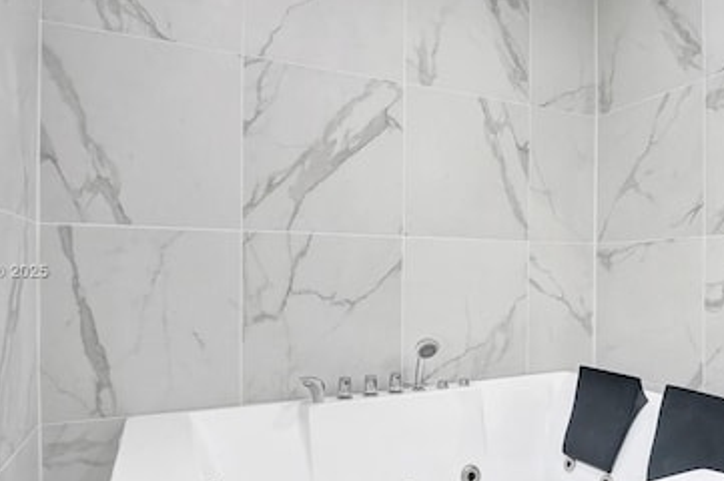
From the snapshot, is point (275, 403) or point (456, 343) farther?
point (456, 343)

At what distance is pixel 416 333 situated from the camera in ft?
7.03

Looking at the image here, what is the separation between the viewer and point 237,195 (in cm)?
195

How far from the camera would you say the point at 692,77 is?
201cm

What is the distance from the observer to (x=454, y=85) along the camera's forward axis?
2249 millimetres

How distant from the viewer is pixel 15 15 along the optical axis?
4.86ft

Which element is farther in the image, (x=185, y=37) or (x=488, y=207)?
(x=488, y=207)

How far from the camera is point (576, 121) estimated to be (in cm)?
247

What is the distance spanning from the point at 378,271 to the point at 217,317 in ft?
1.96

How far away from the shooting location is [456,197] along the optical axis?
7.33 ft

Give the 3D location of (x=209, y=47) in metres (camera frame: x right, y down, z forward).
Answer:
(-0.49, -0.64, 1.95)

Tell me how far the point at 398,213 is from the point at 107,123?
1.01 metres

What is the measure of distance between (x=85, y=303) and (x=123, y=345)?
0.17 m

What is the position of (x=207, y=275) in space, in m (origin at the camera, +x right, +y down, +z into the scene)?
(-0.50, 0.12, 1.91)

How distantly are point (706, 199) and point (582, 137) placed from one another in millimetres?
695

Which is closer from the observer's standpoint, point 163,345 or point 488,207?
point 163,345

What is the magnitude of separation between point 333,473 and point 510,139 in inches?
60.2

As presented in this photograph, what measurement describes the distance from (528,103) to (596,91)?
1.35ft

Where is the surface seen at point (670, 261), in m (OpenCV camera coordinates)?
(1.27, 0.09, 2.07)

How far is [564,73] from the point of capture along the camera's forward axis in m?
2.46

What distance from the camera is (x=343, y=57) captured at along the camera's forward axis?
2.10 meters
